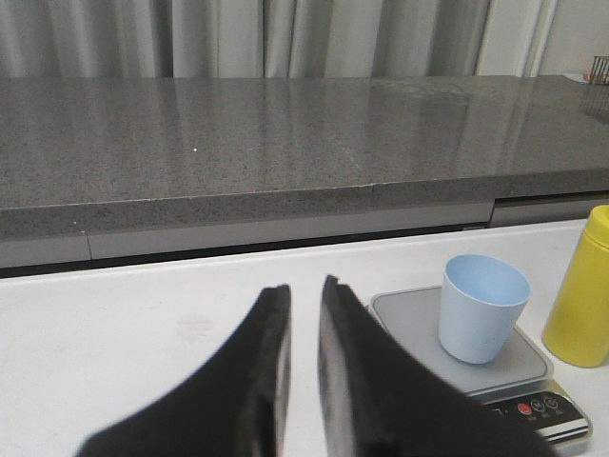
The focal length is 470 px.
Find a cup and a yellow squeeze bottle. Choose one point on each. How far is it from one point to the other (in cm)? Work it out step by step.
Cup: pixel (485, 290), depth ≈ 45.0 cm
Yellow squeeze bottle: pixel (576, 332), depth ≈ 48.0 cm
Gap in the image plane ≈ 11.4 cm
Depth gap = 48.0 − 45.0 = 3.0 cm
Distance = √(gap in the image plane² + depth gap²) = √(11.4² + 3.0²) = 11.8 cm
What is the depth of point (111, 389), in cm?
43.8
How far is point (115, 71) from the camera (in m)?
1.102
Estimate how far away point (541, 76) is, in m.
1.337
